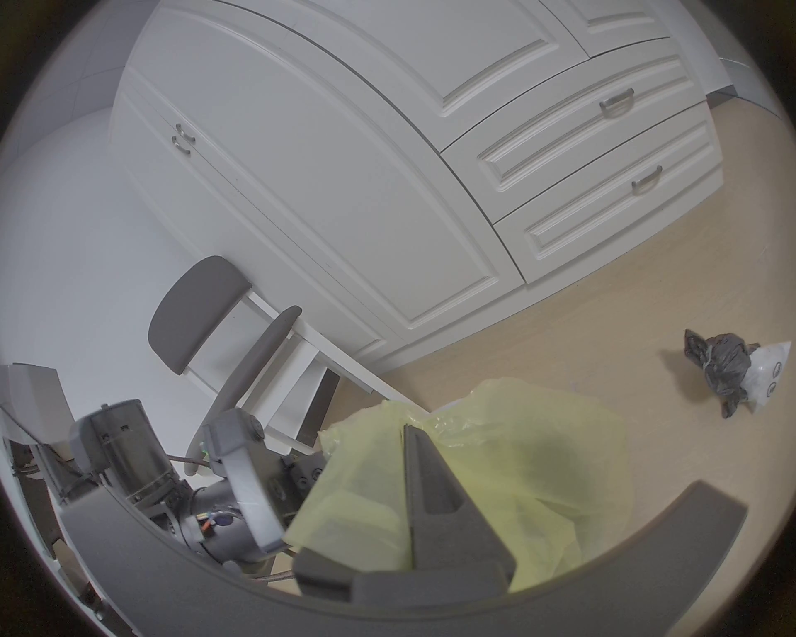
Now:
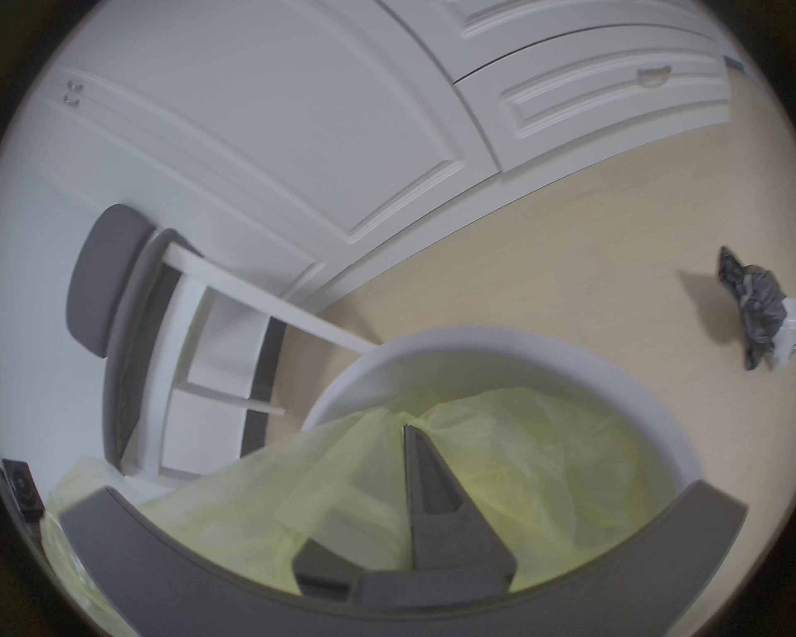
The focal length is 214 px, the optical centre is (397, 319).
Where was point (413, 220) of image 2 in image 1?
[459, 316]
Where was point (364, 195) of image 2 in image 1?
[426, 297]
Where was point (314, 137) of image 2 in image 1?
[396, 255]
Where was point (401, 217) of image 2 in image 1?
[451, 313]
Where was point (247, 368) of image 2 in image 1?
[300, 415]
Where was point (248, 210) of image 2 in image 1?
[337, 294]
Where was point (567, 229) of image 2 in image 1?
[575, 326]
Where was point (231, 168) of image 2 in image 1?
[331, 263]
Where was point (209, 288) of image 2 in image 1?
[320, 352]
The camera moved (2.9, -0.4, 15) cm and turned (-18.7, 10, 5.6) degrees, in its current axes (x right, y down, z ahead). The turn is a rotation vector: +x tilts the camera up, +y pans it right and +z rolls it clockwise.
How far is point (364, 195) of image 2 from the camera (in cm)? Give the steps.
Same point in image 1: (426, 297)
Lens distortion: too large to triangulate
Depth ≈ 38.2 cm
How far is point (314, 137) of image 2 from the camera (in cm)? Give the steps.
Same point in image 1: (396, 255)
Lens distortion: too large to triangulate
Depth ≈ 27.6 cm
